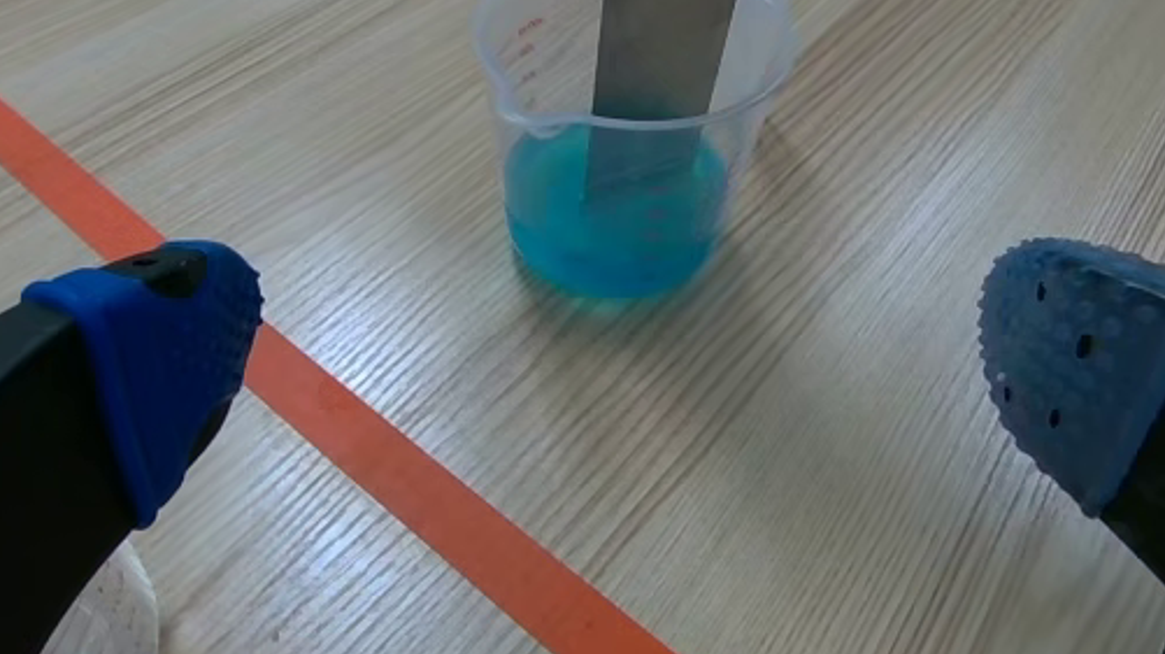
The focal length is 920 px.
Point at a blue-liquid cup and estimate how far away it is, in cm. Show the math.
Pixel: (617, 201)
Edges: (496, 124), (761, 124)
Size in pixels = 761 − 496 = 265 px
True size ≈ 7.8 cm
Depth = focal length × true size ÷ size in pixels = 920 × 7.8 ÷ 265 = 27.1 cm
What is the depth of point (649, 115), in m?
0.281
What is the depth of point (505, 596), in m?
0.243
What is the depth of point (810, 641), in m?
0.235
